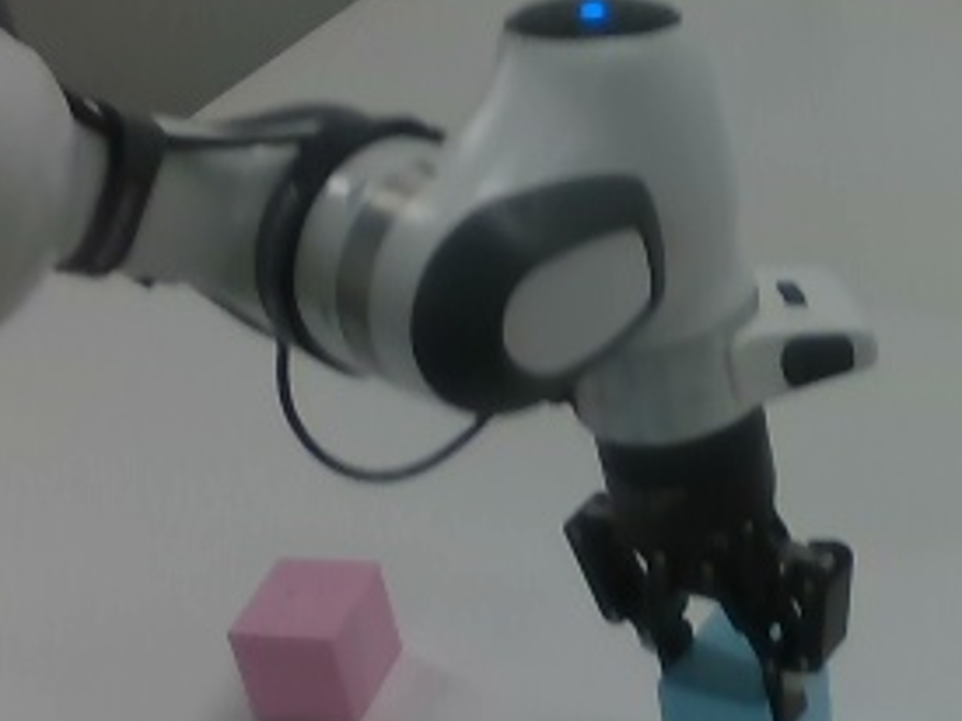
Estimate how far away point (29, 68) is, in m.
0.627
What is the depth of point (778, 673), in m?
0.954
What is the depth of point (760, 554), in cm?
91.9
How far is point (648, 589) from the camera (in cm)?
96.1
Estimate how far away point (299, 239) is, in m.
0.794
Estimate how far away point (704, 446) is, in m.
0.885
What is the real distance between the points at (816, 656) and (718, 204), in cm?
21.8
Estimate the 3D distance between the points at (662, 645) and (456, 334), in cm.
28.0
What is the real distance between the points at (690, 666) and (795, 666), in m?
0.076
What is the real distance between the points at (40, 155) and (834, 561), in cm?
41.3
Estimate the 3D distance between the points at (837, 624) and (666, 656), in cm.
9.2
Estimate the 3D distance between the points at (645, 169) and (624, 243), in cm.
3.4
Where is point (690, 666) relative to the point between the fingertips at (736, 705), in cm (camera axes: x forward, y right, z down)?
1.0, -2.2, -1.7
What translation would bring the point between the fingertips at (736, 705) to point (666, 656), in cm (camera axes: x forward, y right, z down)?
-1.1, -3.3, -2.4
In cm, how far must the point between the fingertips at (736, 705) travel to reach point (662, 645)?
4.6
